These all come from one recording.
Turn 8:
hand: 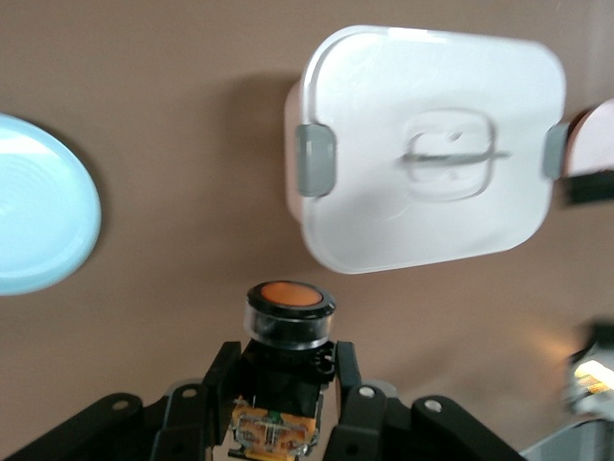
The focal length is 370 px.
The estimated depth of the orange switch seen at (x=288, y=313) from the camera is 0.136 m.
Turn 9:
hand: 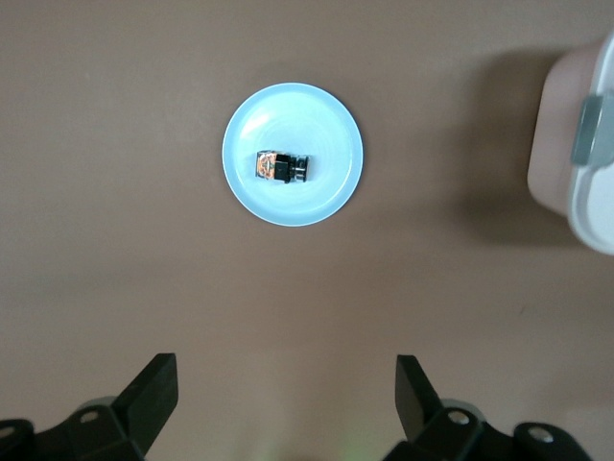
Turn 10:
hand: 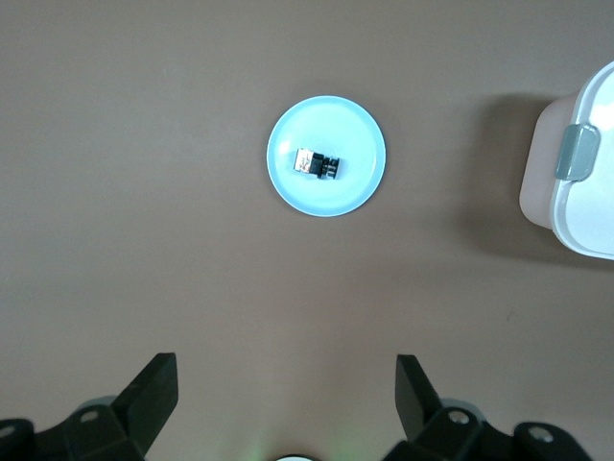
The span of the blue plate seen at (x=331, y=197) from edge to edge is 0.187 m.
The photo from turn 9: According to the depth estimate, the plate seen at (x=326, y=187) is 0.511 m from the camera.
